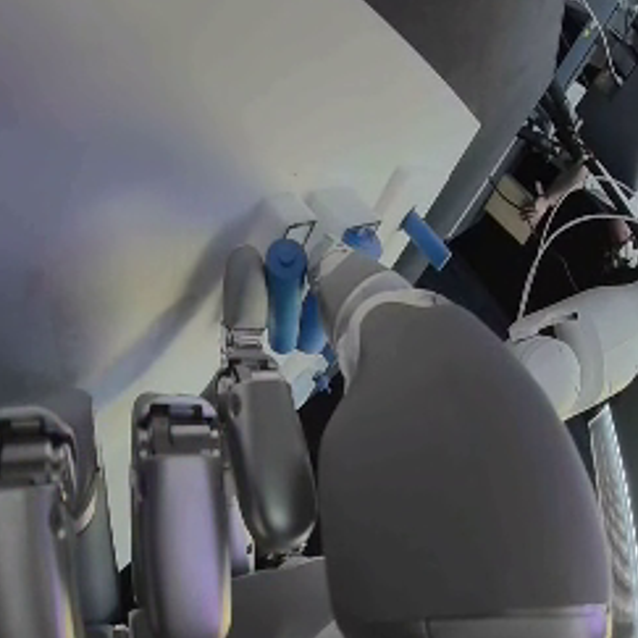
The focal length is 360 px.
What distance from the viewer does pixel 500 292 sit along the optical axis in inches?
100.81

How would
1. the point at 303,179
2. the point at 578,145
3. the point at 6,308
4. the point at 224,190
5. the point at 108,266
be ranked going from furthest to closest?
the point at 578,145 > the point at 303,179 > the point at 224,190 > the point at 108,266 > the point at 6,308

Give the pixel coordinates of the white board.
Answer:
(85, 124)

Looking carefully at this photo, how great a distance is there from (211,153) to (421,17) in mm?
102

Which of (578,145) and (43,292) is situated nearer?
(43,292)

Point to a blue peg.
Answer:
(284, 287)

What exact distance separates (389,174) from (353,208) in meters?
0.06

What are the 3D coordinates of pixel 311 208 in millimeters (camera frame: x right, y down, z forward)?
(-3, -37, 145)

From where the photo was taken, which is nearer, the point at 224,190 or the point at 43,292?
the point at 43,292

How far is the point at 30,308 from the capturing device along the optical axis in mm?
68

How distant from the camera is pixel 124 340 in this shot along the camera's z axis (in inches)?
4.13

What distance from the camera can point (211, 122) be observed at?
0.275ft

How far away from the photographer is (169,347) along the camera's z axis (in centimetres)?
13.0

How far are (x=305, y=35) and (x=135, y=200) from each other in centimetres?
5.8

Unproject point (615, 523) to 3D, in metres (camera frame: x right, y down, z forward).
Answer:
(2.057, 1.067, 1.755)

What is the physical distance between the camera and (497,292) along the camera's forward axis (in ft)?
8.42

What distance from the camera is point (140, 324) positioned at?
10.8 cm

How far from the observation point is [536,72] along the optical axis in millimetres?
381

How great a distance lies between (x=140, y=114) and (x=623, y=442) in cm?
323.2
